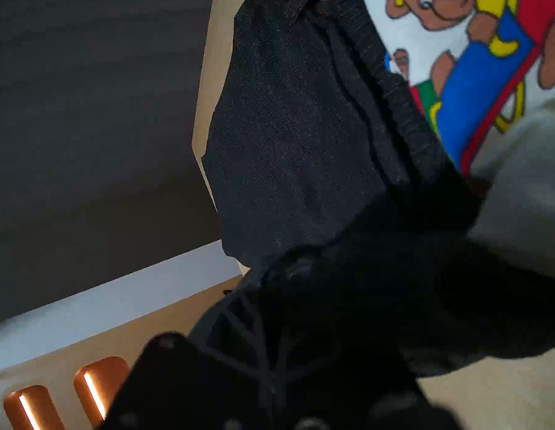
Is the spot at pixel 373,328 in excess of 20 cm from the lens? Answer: No
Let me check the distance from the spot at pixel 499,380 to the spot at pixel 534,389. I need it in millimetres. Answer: ~22 mm
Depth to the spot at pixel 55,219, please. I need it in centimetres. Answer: ~193.1 cm
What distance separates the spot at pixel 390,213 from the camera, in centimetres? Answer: ~15.0 cm
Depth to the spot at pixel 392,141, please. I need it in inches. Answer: ~5.2 in
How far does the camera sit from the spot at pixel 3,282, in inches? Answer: ~70.9 in
